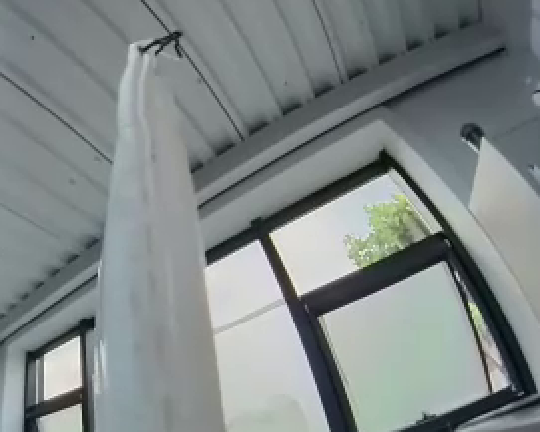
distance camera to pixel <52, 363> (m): 2.19
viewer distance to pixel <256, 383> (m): 1.59
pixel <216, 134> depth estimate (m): 1.96
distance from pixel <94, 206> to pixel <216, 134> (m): 0.94
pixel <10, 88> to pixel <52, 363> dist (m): 2.57
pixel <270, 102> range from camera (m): 1.98
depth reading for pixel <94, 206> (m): 1.88
